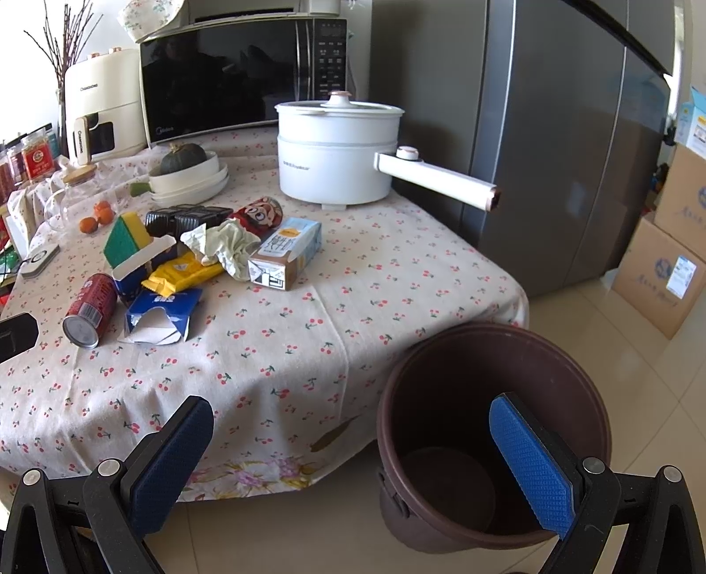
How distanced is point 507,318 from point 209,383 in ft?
1.155

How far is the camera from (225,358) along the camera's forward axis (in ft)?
0.865

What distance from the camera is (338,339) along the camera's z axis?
29.1cm

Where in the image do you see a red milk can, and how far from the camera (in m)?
[91, 308], 0.259 m

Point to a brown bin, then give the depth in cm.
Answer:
(448,419), 44.5 cm

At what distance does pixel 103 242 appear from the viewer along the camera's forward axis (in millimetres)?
444

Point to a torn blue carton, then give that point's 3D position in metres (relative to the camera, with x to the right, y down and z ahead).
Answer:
(162, 315), at (-0.207, 0.021, 0.298)

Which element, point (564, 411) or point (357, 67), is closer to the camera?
point (564, 411)

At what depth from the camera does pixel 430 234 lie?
483 millimetres

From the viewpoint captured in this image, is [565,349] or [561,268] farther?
[561,268]

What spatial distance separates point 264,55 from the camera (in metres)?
0.504

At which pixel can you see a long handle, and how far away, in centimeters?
[435, 182], 44.2 centimeters

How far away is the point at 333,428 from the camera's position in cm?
32.9

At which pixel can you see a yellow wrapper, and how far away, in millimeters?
[184,274], 331 millimeters

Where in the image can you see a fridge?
(552,133)

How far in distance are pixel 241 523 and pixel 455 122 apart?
32.76 inches

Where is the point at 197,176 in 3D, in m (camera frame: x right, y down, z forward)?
(-0.295, -0.225, 0.517)

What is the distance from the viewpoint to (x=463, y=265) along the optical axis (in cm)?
41.4

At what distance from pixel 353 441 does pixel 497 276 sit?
290mm

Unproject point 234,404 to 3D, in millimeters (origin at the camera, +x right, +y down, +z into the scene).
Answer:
(-102, 93, 246)

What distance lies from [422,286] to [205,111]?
574 millimetres

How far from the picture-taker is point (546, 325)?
733 millimetres
